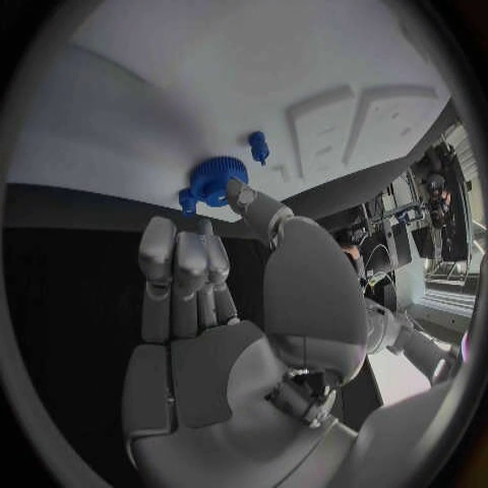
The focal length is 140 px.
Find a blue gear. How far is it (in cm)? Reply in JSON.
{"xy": [211, 180], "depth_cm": 11.8}
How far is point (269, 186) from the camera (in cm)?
18.3
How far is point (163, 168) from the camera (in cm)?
9.9
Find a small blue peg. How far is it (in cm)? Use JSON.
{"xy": [259, 147], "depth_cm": 9.1}
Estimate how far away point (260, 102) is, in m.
0.068
